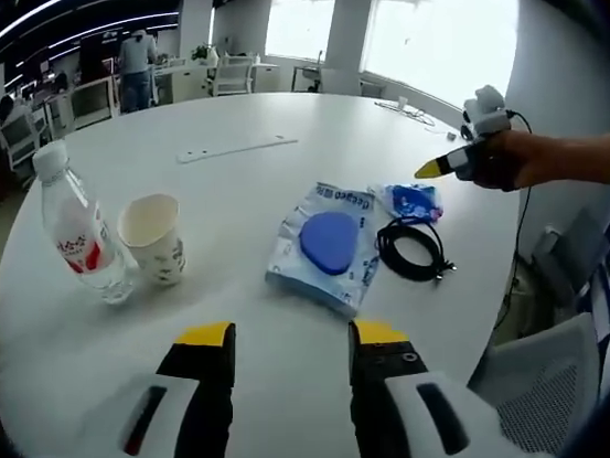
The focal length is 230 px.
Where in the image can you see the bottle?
(76,230)

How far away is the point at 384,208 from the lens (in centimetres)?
38.7

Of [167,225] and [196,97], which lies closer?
[167,225]

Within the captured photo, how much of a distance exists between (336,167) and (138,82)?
258.1cm

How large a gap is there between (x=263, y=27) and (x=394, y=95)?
3425mm

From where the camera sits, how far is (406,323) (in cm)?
23.0

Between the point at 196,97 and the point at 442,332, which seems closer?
the point at 442,332

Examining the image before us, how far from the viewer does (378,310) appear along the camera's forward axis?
9.44 inches

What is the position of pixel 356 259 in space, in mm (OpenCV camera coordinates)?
(65, 38, 284)

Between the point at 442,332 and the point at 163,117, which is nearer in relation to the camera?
the point at 442,332

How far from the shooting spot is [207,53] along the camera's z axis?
7.686 feet

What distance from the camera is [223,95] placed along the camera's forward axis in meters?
2.43

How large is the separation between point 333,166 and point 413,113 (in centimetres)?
133.5

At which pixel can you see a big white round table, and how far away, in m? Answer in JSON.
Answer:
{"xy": [264, 125], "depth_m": 0.610}

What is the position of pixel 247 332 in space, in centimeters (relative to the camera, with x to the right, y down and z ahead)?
(-5.3, 9.8, 20.0)

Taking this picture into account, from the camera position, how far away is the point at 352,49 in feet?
7.61

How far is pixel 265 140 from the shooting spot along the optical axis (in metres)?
0.53

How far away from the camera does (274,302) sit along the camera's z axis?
22.9cm

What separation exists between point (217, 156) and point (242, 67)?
9.262 feet
